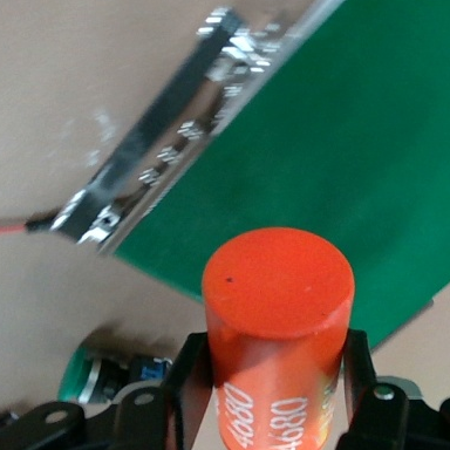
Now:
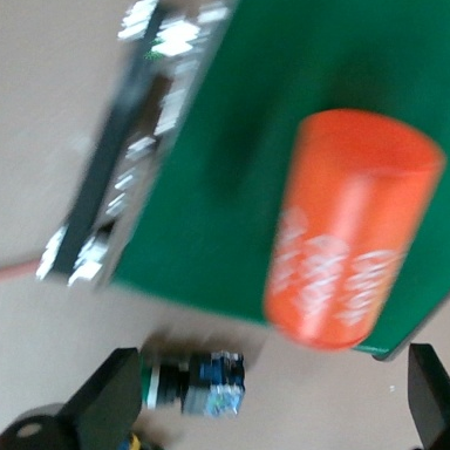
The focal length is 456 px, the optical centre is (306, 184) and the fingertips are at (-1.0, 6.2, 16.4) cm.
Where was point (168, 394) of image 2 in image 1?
[104, 391]
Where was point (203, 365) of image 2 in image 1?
[145, 367]
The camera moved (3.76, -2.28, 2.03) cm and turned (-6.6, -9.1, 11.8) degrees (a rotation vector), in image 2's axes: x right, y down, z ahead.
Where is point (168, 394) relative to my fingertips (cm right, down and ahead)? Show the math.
In image 1: (104, 391)
Lens distortion: small
With the camera's turn undone = (104, 391) rotated by (6.6, 9.1, -11.8) degrees = (229, 349)
Disparity in x = 229 - 168 = 61 px
Pixels from centre = 229 - 306 = -77 px
Depth = (focal length * move right - pixels from centre * move ahead) / disparity = (456 * 3.76 - (-77) * 2.03) / 61 = (1714.56 - (-156.31)) / 61 = 1870.87 / 61 = 30.7 cm
Right of the camera ~ -9.4 cm
Down from the camera ~ 14.3 cm
From the fingertips = (right, down, depth) - fingertips = (-9.4, 14.3, 30.7) - (-1.0, 6.2, 16.4) = (-8.4, 8.1, 14.3) cm
Is that point where the fingertips would close? no
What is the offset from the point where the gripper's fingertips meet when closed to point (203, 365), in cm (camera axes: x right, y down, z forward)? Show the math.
In image 1: (145, 367)
Lens distortion: small
With the camera's turn undone = (145, 367) rotated by (6.6, 9.1, -11.8) degrees = (259, 323)
Disparity in x = 259 - 203 = 56 px
Pixels from centre = 259 - 306 = -47 px
Depth = (focal length * move right - pixels from centre * move ahead) / disparity = (456 * 3.76 - (-47) * 2.03) / 56 = (1714.56 - (-95.41)) / 56 = 1809.97 / 56 = 32.3 cm
Right of the camera = (x - centre x) * depth / focal length = (203 - 306) * 32.3 / 456 = -7.3 cm
Down from the camera = (y - centre y) * depth / focal length = (365 - 184) * 32.3 / 456 = 12.8 cm
From the fingertips = (right, down, depth) - fingertips = (-7.3, 12.8, 32.3) - (-1.0, 6.2, 16.4) = (-6.3, 6.6, 15.9) cm
Is that point where the fingertips would close? no
